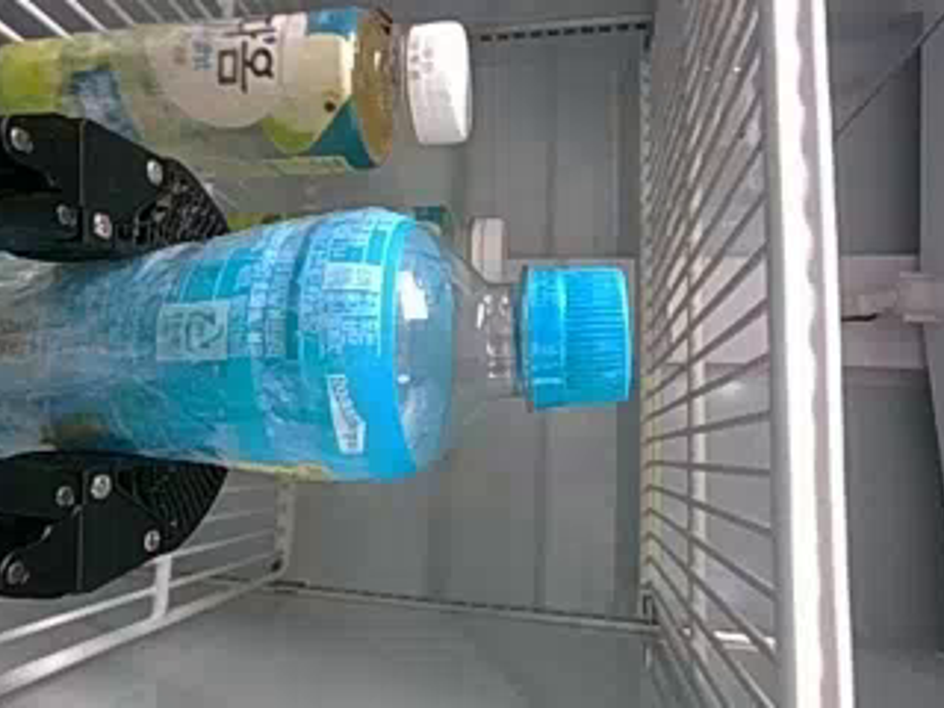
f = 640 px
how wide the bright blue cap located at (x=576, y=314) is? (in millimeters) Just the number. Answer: 23
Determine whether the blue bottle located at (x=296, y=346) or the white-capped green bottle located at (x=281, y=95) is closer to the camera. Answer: blue bottle
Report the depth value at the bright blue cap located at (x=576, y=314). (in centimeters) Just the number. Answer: 14.0
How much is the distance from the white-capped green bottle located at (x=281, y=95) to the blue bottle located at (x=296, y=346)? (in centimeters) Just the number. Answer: 12.5
